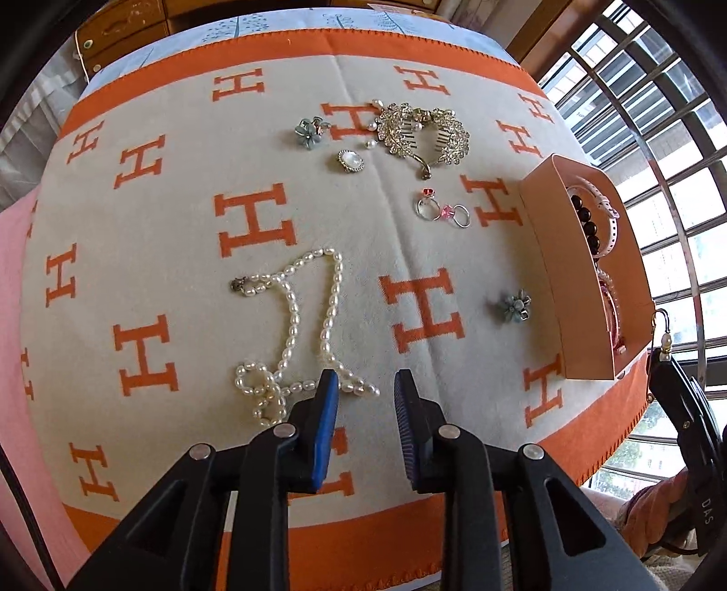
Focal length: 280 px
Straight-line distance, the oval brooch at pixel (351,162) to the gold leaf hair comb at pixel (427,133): 0.07 meters.
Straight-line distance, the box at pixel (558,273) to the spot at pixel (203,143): 0.28 meters.
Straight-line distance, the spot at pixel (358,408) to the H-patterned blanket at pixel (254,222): 0.12 meters.
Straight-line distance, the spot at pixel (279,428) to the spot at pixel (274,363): 0.07 meters.
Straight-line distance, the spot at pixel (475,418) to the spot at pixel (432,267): 0.10 meters.
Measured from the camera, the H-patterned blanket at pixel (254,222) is 0.15 meters away.
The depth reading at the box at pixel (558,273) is 0.18 meters.
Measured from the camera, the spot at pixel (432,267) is 0.17 meters away.
